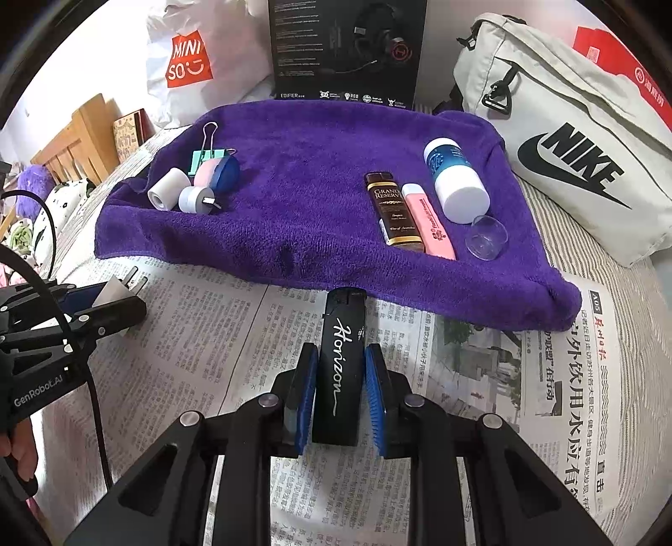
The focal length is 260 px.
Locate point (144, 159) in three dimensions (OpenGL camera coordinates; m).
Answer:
(-0.288, 0.185, -0.262)

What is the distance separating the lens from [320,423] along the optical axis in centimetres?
10.0

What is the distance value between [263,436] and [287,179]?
0.190 m

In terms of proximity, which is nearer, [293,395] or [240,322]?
[293,395]

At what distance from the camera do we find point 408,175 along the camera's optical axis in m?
0.202

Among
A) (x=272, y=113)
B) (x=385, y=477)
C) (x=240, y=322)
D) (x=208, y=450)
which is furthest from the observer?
(x=272, y=113)

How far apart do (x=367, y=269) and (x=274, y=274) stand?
2.08 inches

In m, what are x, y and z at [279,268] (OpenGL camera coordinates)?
(-0.033, 0.009, -0.136)

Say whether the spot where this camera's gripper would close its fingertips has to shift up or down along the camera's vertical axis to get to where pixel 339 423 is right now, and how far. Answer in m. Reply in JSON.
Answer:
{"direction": "down", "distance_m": 0.024}

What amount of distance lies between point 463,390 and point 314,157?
21.8cm

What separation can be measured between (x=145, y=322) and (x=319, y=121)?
0.256m

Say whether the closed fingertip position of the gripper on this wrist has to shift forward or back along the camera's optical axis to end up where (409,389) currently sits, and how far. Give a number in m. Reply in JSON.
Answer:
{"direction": "back", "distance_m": 0.042}

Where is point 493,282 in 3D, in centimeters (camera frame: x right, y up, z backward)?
(7.2, 0.1, -10.8)

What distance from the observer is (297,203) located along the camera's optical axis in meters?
0.180

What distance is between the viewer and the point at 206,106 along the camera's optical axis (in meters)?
0.277

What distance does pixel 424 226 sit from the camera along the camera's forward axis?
0.505ft

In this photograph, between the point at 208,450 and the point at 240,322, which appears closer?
the point at 208,450

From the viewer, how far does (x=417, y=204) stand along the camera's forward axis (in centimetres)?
16.5

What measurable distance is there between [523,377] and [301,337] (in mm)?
130

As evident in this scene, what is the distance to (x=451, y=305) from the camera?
0.413 feet

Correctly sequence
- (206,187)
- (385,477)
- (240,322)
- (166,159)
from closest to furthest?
1. (385,477)
2. (240,322)
3. (206,187)
4. (166,159)

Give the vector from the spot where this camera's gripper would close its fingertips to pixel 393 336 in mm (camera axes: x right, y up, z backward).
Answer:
(26, 10, -4)

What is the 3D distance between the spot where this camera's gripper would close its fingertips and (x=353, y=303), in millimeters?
28

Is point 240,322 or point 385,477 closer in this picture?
point 385,477

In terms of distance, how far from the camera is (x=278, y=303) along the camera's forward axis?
14.3 cm

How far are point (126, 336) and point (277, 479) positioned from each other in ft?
0.431

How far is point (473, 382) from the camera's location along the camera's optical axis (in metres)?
0.118
